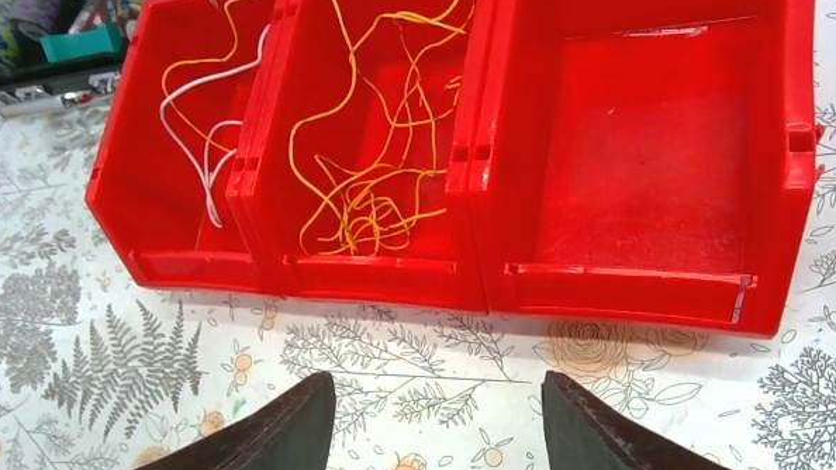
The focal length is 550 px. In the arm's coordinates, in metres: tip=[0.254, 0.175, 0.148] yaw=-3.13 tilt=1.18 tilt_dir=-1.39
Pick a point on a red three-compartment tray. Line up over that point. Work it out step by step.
Red three-compartment tray: pixel (628, 141)
Where the gripper would land: (547, 425)
Error right in the picture ≈ 0.050 m
Error up in the picture ≈ 0.141 m
Picture right, in the arm's axes = (cos(yaw), sin(yaw)) = (cos(-3.13), sin(-3.13)) = (-1.000, -0.012)
Picture up, in the arm's axes = (-sin(yaw), cos(yaw)) = (0.012, -1.000)
Move = error right * picture right + error up * picture up = 0.050 * (-1.000, -0.012) + 0.141 * (0.012, -1.000) = (-0.048, -0.142) m
Target = tip + move = (0.254, 0.175) + (-0.048, -0.142) = (0.206, 0.033) m
Distance to move = sqrt((-0.048)^2 + (-0.142)^2) = 0.150 m
Lined up to begin with (within 0.02 m)? 0.150 >= 0.02, so no
